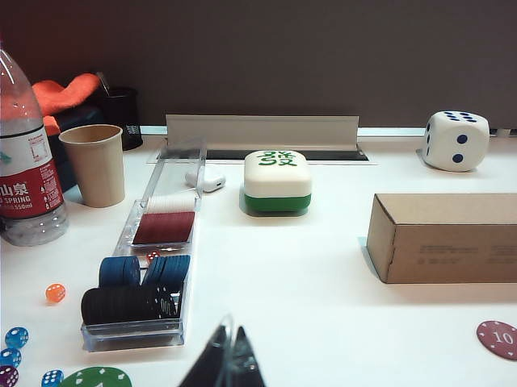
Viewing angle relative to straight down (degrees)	63 deg
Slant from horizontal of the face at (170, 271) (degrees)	18 deg
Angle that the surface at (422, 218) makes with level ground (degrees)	1 deg
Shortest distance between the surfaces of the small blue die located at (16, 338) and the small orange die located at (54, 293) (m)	0.039 m
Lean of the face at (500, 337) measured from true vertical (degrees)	89 deg
